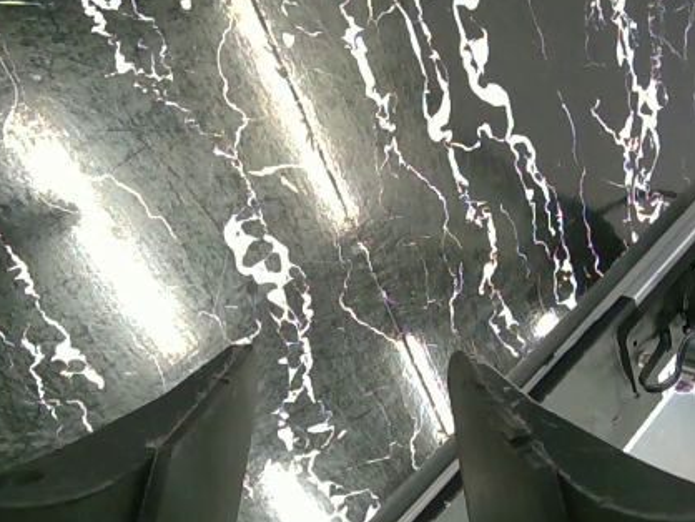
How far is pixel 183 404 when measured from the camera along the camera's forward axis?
10.3 cm

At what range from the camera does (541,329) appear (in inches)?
17.52

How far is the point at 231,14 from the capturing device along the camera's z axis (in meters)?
0.277

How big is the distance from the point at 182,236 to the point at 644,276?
0.390m

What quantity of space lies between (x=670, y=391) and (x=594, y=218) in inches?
8.59

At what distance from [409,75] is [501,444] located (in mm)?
272

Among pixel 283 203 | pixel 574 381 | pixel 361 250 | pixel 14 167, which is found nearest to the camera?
pixel 14 167

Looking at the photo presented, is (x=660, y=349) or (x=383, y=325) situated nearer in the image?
(x=383, y=325)

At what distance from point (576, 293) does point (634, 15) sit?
19.6 centimetres

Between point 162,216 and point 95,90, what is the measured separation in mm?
56

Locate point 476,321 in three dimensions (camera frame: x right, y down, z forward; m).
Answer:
(0.081, 0.038, 0.404)

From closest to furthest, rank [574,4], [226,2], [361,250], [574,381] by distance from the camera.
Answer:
1. [226,2]
2. [361,250]
3. [574,4]
4. [574,381]

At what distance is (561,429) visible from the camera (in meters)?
0.094

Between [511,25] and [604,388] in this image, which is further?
[604,388]

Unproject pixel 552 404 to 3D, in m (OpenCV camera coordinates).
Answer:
(0.150, 0.105, 0.467)

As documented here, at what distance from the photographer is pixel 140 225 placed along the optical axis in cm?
27.0

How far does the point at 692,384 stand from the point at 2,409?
56.7cm

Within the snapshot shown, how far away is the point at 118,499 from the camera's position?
0.068 meters

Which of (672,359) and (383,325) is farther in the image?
(672,359)

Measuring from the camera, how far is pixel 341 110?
1.042 feet

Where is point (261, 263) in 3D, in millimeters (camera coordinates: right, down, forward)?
(-40, 1, 307)

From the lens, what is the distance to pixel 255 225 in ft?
0.986

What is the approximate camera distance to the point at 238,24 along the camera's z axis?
10.99 inches
